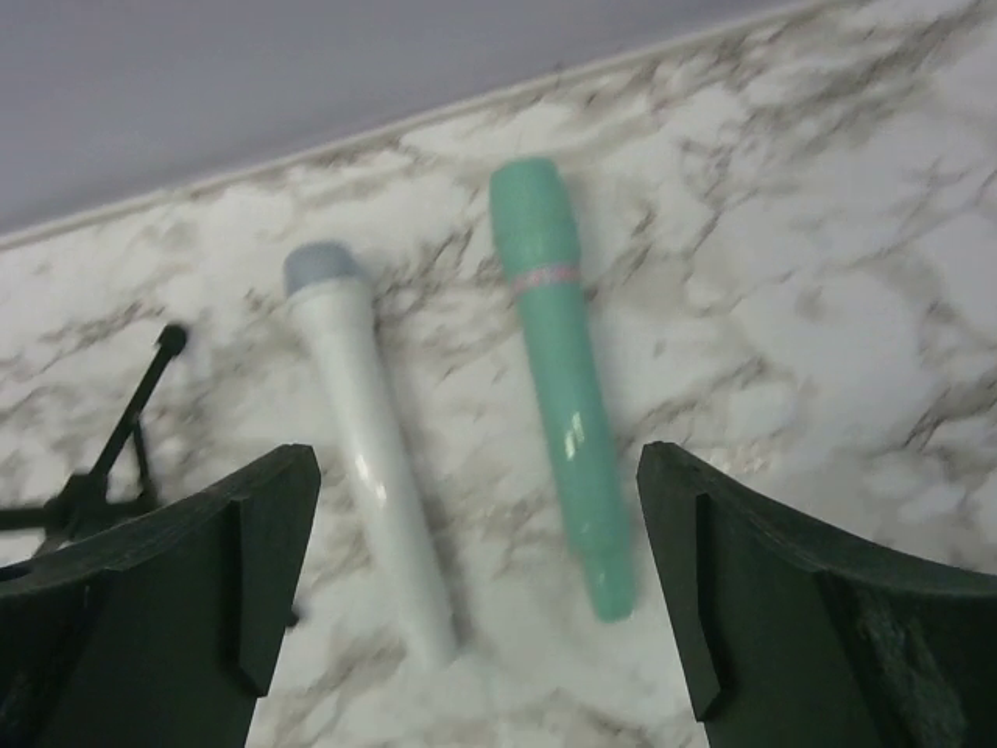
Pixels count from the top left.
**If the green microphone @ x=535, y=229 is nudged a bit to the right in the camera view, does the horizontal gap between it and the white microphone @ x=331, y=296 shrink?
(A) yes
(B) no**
(B) no

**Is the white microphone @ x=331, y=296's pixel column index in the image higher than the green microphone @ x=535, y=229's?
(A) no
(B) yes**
(A) no

